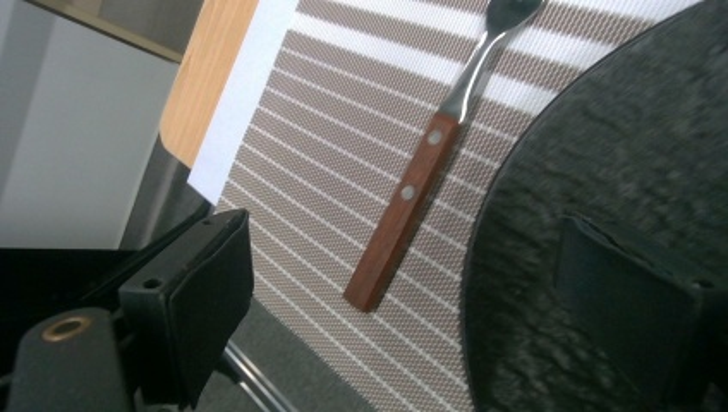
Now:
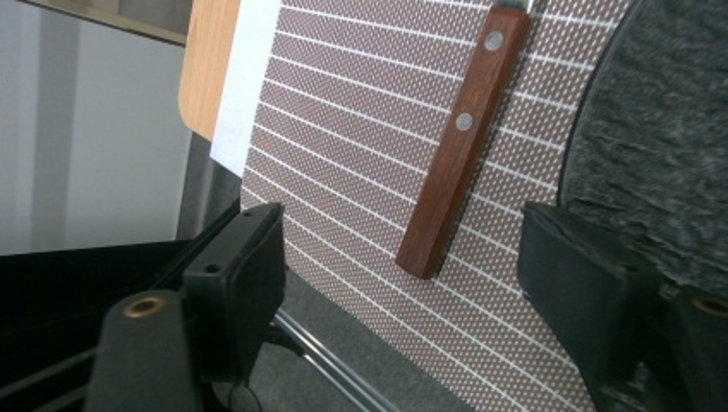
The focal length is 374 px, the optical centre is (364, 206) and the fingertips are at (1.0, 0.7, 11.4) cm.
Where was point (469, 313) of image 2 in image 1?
[397, 343]
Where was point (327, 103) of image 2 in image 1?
[301, 156]
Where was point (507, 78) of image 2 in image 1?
[443, 164]
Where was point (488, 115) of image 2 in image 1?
[426, 190]
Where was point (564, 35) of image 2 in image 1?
[484, 140]
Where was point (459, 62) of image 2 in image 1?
[410, 144]
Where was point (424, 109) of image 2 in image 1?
[380, 174]
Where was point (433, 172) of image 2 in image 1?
[381, 226]
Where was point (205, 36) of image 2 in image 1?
[196, 72]
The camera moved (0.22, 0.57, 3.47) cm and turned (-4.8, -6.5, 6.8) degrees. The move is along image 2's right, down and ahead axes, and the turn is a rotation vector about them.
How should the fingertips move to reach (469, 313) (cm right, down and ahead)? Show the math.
In image 1: (397, 343)
Lens distortion: small
With the camera's turn undone = (397, 343) rotated by (4.8, 6.5, -6.8) degrees = (453, 303)
Shift in x = 453 - 469 = -16 px
Pixels from centre = 453 - 364 = 89 px
Depth = (focal length * move right - pixels from centre * move ahead) / shift = (374 * 0.22 - 89 * 3.47) / (-16) = (82.28 - 308.83) / (-16) = -226.55 / (-16) = 14.2 cm
Right of the camera = (x - centre x) * depth / focal length = (469 - 364) * 14.2 / 374 = 4.0 cm
Down from the camera = (y - centre y) * depth / focal length = (313 - 206) * 14.2 / 374 = 4.1 cm
Offset = (right, down, depth) - fingertips = (4.0, 4.1, 14.2) - (1.0, 0.7, 11.4) = (3.0, 3.4, 2.8) cm
Would closing now pinch that exact spot? no
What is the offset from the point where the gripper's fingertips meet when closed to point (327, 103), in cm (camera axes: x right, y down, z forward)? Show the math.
In image 1: (301, 156)
Lens distortion: small
With the camera's turn undone = (301, 156) rotated by (4.8, 6.5, -6.8) degrees = (336, 130)
Shift in y = 130 - 103 = 27 px
Pixels from centre = 130 - 206 = -76 px
Depth = (focal length * move down - pixels from centre * move ahead) / shift = (374 * 0.57 - (-76) * 3.47) / 27 = (213.18 - (-263.72)) / 27 = 476.9 / 27 = 17.7 cm
Right of the camera = (x - centre x) * depth / focal length = (327 - 364) * 17.7 / 374 = -1.8 cm
Down from the camera = (y - centre y) * depth / focal length = (103 - 206) * 17.7 / 374 = -4.9 cm
Offset = (right, down, depth) - fingertips = (-1.8, -4.9, 17.7) - (1.0, 0.7, 11.4) = (-2.8, -5.6, 6.3) cm
Would closing now pinch that exact spot? no
